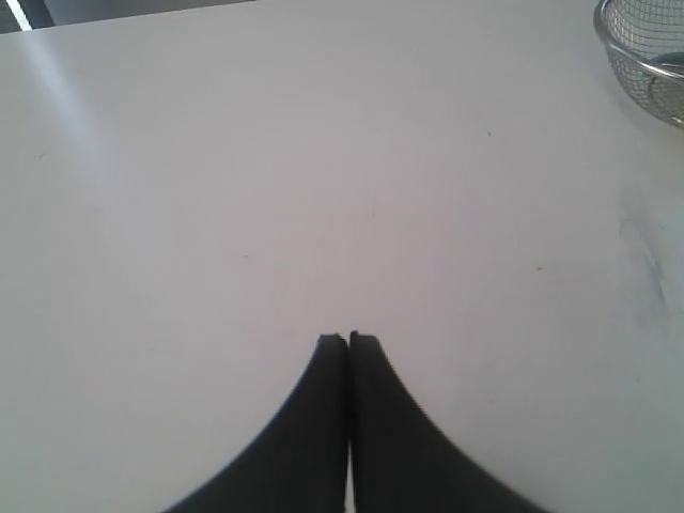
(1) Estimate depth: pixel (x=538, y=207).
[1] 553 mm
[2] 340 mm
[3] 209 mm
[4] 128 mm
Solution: 2
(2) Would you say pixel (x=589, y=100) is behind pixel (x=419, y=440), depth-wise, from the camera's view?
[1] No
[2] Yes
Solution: 2
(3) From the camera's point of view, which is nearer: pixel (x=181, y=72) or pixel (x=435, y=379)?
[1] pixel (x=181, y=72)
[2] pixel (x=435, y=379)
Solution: 2
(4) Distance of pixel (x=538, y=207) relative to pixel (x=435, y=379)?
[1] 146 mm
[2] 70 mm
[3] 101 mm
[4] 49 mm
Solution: 1
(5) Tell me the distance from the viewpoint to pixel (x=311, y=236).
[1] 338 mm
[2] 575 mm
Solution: 1
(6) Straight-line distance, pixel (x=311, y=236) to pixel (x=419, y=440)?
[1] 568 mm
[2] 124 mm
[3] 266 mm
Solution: 3
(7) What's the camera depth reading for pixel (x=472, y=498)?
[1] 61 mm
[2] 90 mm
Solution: 1
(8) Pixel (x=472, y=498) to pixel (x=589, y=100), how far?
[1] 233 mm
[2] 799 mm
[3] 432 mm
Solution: 3
